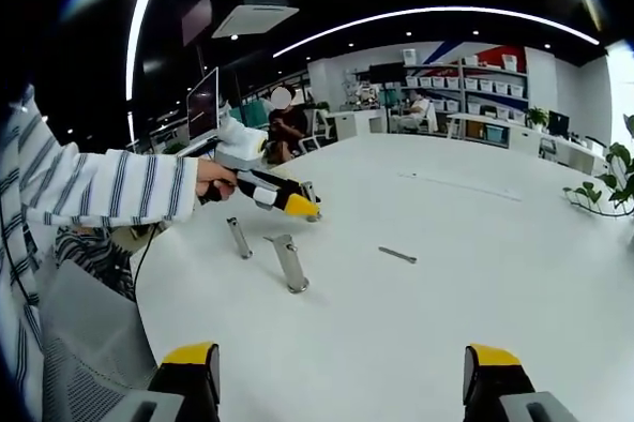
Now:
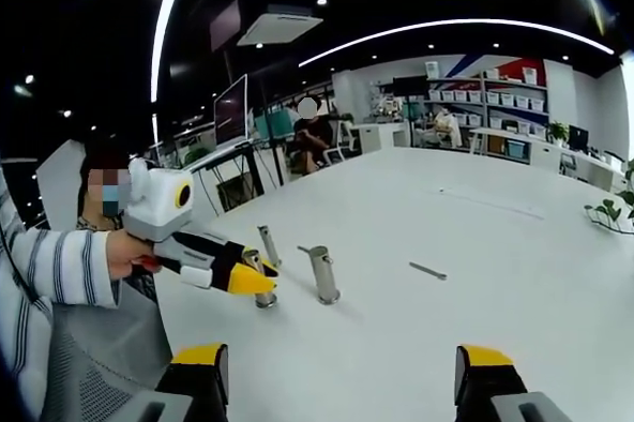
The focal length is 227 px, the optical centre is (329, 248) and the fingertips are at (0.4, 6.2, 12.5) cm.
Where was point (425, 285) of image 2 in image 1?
[395, 270]
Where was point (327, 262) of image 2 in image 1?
[291, 251]
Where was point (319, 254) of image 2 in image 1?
[284, 242]
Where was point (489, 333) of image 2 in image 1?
[467, 321]
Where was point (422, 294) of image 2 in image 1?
[391, 279]
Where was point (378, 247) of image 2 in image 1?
[348, 233]
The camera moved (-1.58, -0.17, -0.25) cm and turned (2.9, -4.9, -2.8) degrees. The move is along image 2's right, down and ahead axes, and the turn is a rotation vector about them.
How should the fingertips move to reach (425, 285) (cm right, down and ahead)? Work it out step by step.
In image 1: (395, 270)
Lens distortion: small
With the camera's turn undone = (395, 270) rotated by (-2.9, 4.9, 2.8) degrees = (416, 286)
Shift in x = 416 - 425 = -9 px, too small to triangulate
Depth: about 24.2 cm
Right of the camera: about 11.0 cm
Down from the camera: about 4.3 cm
From the fingertips = (right, down, depth) - fingertips = (11.0, 4.3, 24.2) - (0.4, 6.2, 12.5) = (10.6, -1.9, 11.7) cm
Is that point where the fingertips would close? no
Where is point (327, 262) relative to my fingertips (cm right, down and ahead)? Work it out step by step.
In image 1: (291, 251)
Lens distortion: small
With the camera's turn undone = (291, 251) rotated by (-2.9, 4.9, 2.8) degrees = (310, 261)
Shift in x = 310 - 327 = -17 px
Pixels from centre = 310 - 329 = -19 px
Depth = (focal length * move right - pixels from centre * move ahead) / shift = (227 * (-1.58) - (-19) * (-0.25)) / (-17) = (-358.66 - 4.75) / (-17) = -363.41 / (-17) = 21.4 cm
Right of the camera = (x - centre x) * depth / focal length = (327 - 329) * 21.4 / 227 = -0.2 cm
Down from the camera = (y - centre y) * depth / focal length = (262 - 248) * 21.4 / 227 = 1.3 cm
From the fingertips = (right, down, depth) - fingertips = (-0.2, 1.3, 21.4) - (0.4, 6.2, 12.5) = (-0.6, -4.9, 8.9) cm
Is that point where the fingertips would close? no
